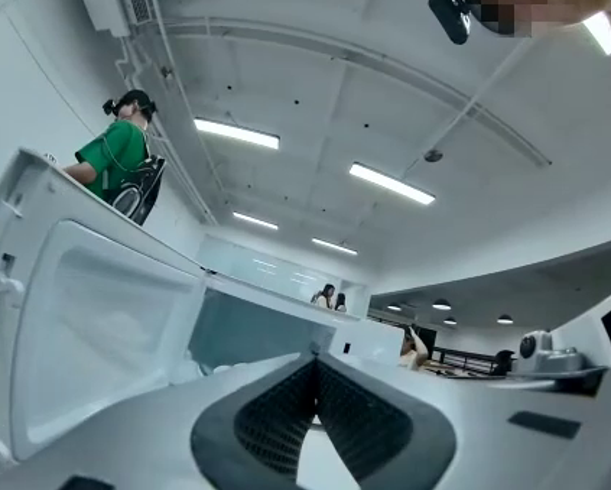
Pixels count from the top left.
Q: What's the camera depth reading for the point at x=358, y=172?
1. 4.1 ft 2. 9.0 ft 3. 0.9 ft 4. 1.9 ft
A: 2.
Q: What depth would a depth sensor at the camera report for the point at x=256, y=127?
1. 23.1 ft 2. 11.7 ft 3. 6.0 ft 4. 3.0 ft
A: 2.
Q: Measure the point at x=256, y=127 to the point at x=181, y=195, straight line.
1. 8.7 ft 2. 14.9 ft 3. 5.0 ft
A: 1.
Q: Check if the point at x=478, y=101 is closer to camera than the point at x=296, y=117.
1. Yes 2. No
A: 1.
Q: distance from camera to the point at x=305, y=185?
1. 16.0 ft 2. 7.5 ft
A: 1.
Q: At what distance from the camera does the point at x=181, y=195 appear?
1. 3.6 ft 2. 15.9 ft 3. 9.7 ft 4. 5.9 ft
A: 2.
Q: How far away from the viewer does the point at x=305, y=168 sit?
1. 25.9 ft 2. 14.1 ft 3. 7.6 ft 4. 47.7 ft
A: 2.
